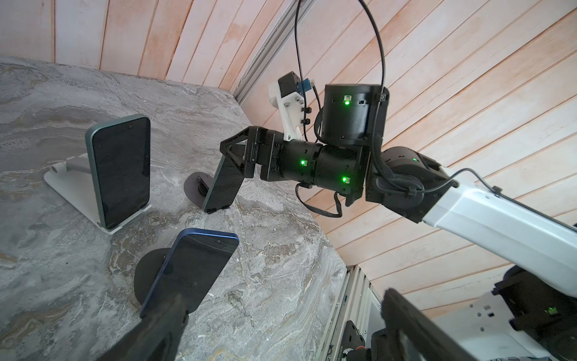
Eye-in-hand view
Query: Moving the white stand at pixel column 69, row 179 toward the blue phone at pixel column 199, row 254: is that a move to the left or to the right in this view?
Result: right
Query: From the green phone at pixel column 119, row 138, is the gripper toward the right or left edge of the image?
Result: right
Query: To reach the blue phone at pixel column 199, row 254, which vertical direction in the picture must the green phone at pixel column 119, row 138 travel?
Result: down
